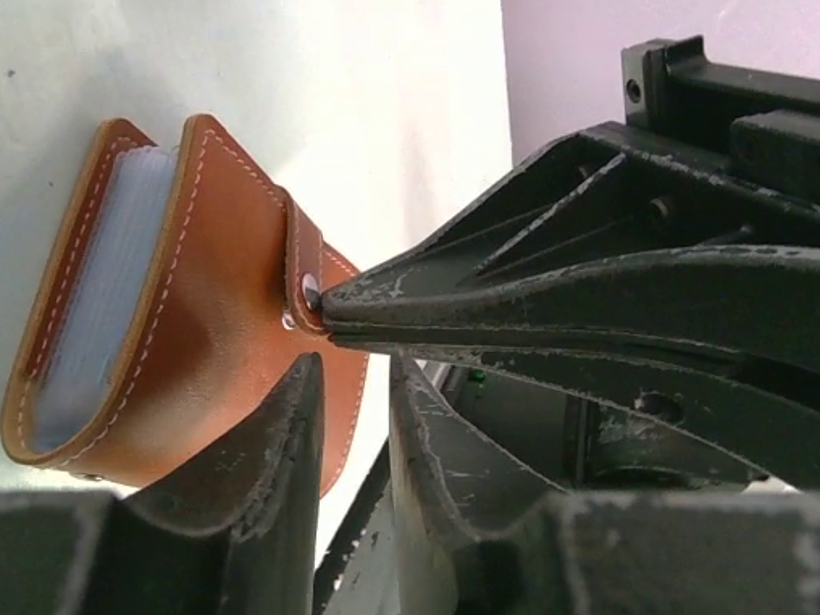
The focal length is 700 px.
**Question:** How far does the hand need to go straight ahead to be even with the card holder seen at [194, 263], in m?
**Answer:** Roughly 0.008m.

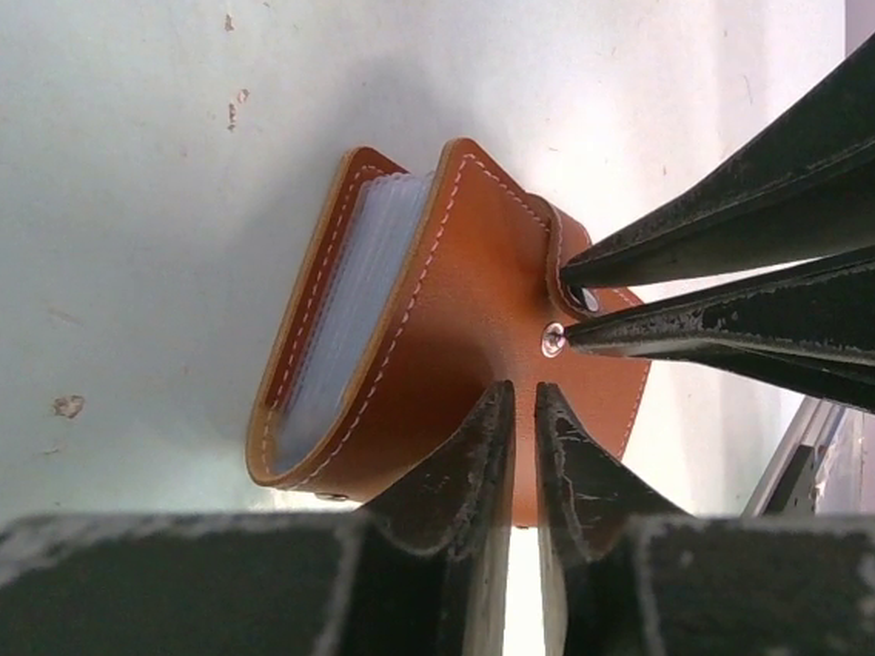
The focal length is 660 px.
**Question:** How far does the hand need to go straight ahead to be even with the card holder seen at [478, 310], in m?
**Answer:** Roughly 0.007m.

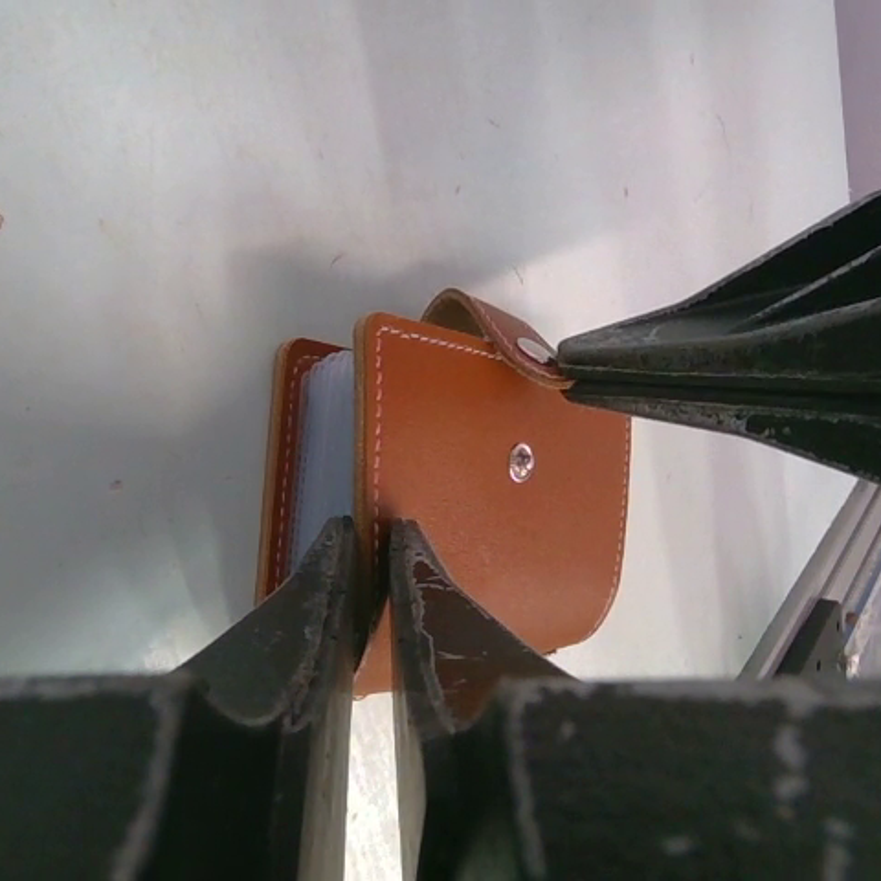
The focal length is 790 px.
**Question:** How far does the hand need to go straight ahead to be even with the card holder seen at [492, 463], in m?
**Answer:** Roughly 0.022m.

